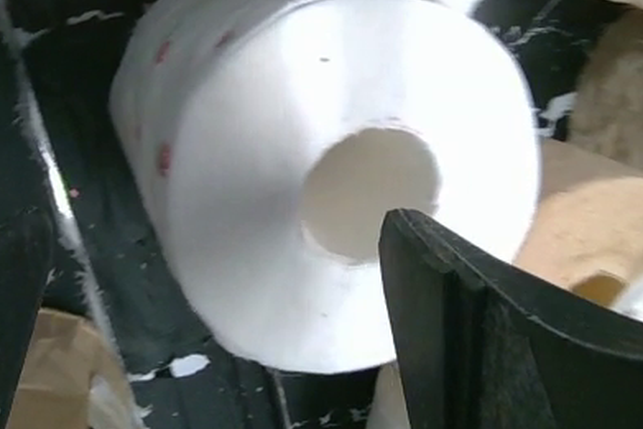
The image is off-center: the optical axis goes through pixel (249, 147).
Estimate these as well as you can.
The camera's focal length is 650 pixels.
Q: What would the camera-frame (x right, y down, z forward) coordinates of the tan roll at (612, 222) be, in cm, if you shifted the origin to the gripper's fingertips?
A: 12.7, 0.8, 6.2
